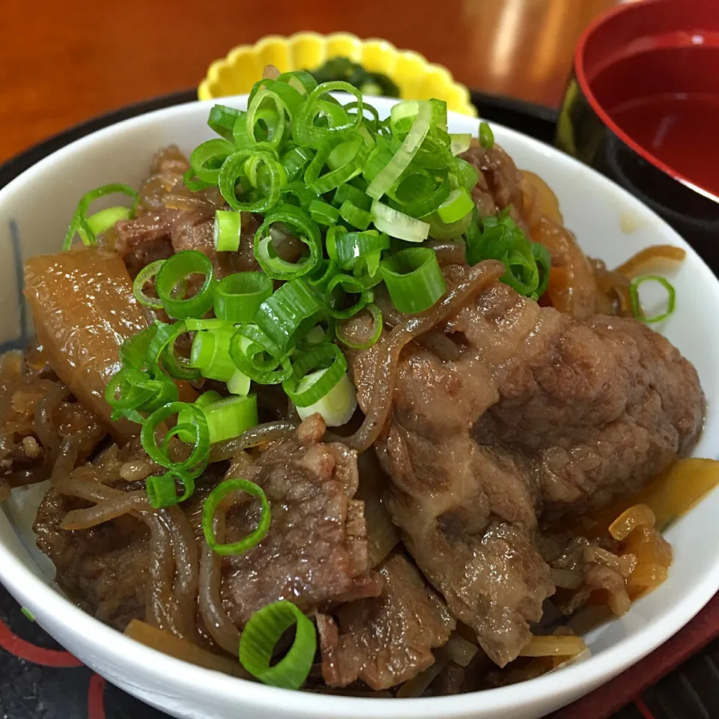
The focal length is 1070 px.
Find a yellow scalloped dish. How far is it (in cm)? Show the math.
Position in the image: (329, 48)
Endpoints: (215, 61), (466, 88)
Apparent span = √((466 − 215)² + (88 − 61)²) = 252 px
Physical span ≈ 8.1 cm
Distance = focal length × physical span ÷ apparent span = 1070 × 8.1 ÷ 252 = 34.4 cm
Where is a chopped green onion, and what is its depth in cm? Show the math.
Position in the image: (402, 153)
Endpoints: (374, 198), (431, 106)
Apparent span = √((431 − 374)² + (198 − 106)²) = 108 px
Physical span ≈ 1.9 cm
Distance = focal length × physical span ÷ apparent span = 1070 × 1.9 ÷ 108 = 18.8 cm
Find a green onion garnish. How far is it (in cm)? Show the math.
Position in the image: (302, 259)
Endpoints: (113, 416), (486, 124)
Apparent span = √((486 − 113)² + (416 − 124)²) = 474 px
Physical span ≈ 8.2 cm
Distance = focal length × physical span ÷ apparent span = 1070 × 8.2 ÷ 474 = 18.5 cm
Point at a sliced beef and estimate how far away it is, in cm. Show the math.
Position in the image: (523, 446)
Endpoints: (424, 572), (622, 320)
Apparent span = √((622 − 424)² + (572 − 320)²) = 320 px
Physical span ≈ 5.5 cm
Distance = focal length × physical span ÷ apparent span = 1070 × 5.5 ÷ 320 = 18.4 cm
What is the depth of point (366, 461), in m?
0.18
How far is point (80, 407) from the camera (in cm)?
19.3
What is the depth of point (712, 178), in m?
0.28
